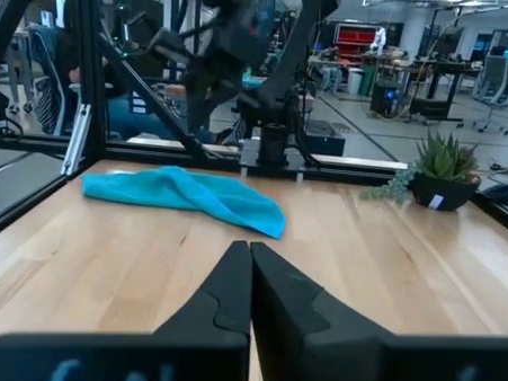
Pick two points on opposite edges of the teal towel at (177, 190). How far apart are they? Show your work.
Physical size ~ 30.5 cm
Opposite edges: (97, 173), (283, 214)
Size in pixels = sqrt((283 - 97)**2 + (214 - 173)**2) = 190 px
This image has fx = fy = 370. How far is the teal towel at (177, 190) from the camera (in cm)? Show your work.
Distance = focal length * physical size / size in pixels = 370 * 30.5 / 190 = 59.4 cm
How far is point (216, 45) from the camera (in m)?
0.47
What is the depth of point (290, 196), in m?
0.63
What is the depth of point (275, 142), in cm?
69.6
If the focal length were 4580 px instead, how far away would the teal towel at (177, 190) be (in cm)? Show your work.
Distance = focal length * physical size / size in pixels = 4580 * 30.5 / 190 = 735.2 cm
